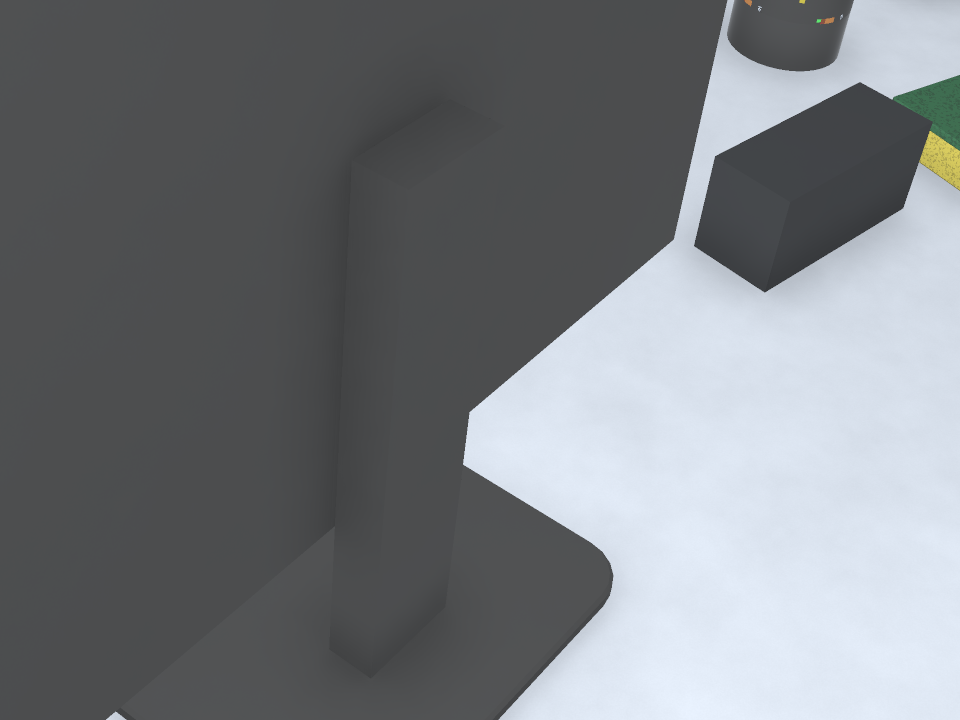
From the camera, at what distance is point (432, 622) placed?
713mm

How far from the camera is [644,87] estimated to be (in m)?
0.695

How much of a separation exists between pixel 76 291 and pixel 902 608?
0.484 metres

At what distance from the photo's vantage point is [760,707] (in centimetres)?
70.7

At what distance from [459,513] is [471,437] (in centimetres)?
6.7

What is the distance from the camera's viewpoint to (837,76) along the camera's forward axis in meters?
1.153

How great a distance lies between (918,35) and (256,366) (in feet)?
2.781

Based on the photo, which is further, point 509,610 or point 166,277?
point 509,610

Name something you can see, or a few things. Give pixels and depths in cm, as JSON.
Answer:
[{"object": "block", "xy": [810, 184], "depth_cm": 91.4}]

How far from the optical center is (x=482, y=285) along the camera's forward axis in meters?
0.589

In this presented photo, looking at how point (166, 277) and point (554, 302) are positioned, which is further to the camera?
point (554, 302)

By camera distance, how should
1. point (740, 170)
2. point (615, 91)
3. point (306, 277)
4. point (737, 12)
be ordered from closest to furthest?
point (306, 277) → point (615, 91) → point (740, 170) → point (737, 12)

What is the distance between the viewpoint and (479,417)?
83.5 centimetres

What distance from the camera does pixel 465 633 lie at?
710mm

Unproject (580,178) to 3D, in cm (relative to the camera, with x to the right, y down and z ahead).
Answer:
(4.5, -8.2, 68.4)

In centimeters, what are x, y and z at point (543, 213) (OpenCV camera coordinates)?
(2.8, -6.5, 66.9)

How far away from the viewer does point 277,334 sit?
0.534 metres

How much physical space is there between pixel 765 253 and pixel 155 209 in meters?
0.554
